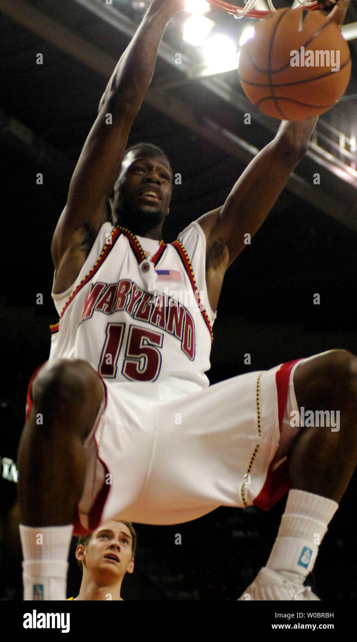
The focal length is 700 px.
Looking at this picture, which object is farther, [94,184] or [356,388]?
[94,184]

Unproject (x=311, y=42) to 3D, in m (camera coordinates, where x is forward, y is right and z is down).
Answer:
(2.07, 0.39, -0.83)

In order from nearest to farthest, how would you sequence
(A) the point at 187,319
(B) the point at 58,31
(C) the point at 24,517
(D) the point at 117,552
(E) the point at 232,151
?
(C) the point at 24,517
(A) the point at 187,319
(D) the point at 117,552
(B) the point at 58,31
(E) the point at 232,151

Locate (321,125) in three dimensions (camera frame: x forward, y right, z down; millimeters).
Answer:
(5523, 1137, -1549)

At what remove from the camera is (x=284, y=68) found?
2.13 meters

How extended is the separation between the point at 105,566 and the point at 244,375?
1405 millimetres

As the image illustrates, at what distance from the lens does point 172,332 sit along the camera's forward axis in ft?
6.48

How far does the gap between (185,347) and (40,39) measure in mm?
3514

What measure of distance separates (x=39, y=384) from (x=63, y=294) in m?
0.69

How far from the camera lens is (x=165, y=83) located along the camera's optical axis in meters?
5.00

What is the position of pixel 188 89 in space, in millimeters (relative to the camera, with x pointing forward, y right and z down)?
(5129, 72, -1704)

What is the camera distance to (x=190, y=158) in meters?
5.97

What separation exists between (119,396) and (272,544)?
651 centimetres

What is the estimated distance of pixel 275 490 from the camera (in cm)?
175

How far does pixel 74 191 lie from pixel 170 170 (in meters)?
0.39

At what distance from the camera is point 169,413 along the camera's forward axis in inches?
66.9

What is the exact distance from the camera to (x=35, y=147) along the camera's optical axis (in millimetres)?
5812

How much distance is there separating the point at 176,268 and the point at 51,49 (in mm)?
3257

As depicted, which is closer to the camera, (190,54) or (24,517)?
(24,517)

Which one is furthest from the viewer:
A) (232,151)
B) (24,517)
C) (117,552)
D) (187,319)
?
(232,151)

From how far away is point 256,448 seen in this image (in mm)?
1689

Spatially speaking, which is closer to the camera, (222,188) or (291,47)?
(291,47)

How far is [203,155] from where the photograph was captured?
594 cm
